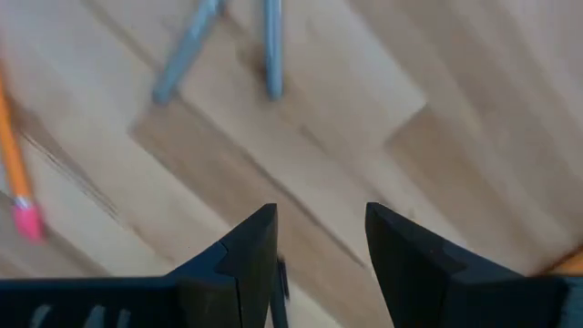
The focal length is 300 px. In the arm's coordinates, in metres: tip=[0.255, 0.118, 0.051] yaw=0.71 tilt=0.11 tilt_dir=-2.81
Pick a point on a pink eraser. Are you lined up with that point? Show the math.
Pink eraser: at (27, 215)
Going straight down, the gripper lands at: (326, 164)
Offset right in the picture ≈ -0.180 m
Offset up in the picture ≈ -0.033 m
Picture right, in the arm's axes = (cos(yaw), sin(yaw)) = (cos(0.71), sin(0.71)) = (0.758, 0.652)
Picture up, in the arm's axes = (-sin(yaw), cos(yaw)) = (-0.652, 0.758)
Move = offset right * picture right + offset up * picture up = -0.180 * (0.758, 0.652) + (-0.033) * (-0.652, 0.758) = (-0.115, -0.142) m
Goal = tip + move = (0.255, 0.118) + (-0.115, -0.142) = (0.140, -0.024) m
Length of the move = sqrt((-0.115)^2 + (-0.142)^2) = 0.183 m
Lined up (within 0.02 m)? 0.183 >= 0.02, so no
